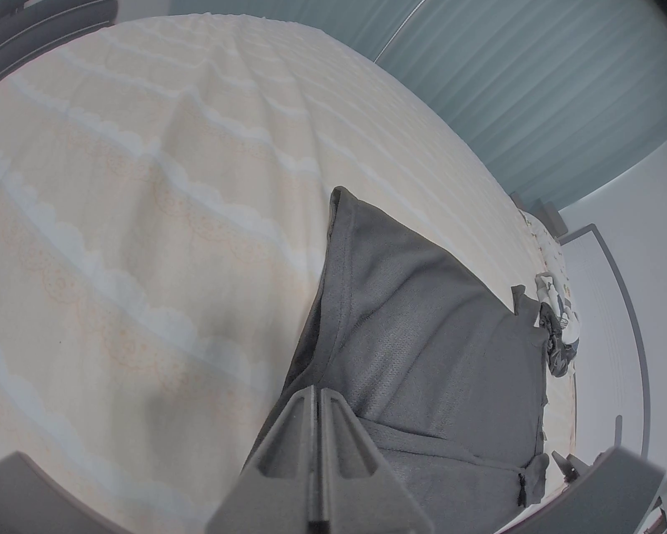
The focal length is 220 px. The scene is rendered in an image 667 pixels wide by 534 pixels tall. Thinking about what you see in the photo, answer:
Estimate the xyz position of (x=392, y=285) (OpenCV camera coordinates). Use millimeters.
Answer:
(41, 12, 148)

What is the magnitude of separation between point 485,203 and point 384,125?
39.1 centimetres

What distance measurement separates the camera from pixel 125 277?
0.077 metres

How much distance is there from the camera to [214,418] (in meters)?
0.077

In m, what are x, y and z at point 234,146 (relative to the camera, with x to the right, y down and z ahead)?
(-0.075, -0.096, 0.148)

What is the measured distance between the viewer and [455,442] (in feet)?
0.404

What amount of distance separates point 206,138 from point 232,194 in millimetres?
61

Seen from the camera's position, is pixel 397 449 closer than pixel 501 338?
Yes

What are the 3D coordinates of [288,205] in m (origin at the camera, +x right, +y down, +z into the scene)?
(-0.032, -0.044, 0.150)

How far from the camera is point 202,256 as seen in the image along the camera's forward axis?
0.106 meters

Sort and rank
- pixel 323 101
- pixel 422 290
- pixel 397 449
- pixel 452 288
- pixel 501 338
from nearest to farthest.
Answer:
pixel 397 449
pixel 422 290
pixel 452 288
pixel 501 338
pixel 323 101

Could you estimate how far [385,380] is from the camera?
11.7cm

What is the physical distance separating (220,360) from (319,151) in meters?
0.198

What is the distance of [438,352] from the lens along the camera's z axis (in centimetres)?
15.3

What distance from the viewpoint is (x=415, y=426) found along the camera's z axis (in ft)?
0.376

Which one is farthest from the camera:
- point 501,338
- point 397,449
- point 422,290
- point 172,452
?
point 501,338

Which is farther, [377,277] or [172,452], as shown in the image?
[377,277]

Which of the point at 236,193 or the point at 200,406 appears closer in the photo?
the point at 200,406

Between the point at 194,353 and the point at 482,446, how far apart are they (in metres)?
0.247

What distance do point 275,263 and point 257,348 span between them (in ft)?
0.168

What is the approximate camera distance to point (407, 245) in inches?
6.93

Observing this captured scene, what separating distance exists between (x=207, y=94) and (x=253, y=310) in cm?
20.8

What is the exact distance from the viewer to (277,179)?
155 millimetres
